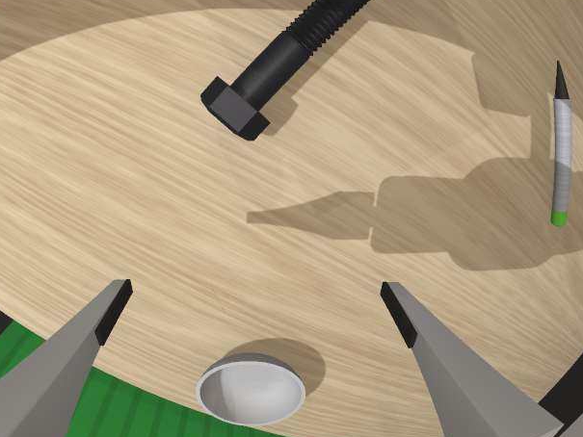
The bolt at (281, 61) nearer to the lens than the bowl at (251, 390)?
yes
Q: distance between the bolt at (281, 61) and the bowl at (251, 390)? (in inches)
roughly 9.4 in
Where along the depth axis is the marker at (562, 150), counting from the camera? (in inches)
roughly 7.3 in
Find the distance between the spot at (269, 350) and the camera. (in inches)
roughly 9.1 in
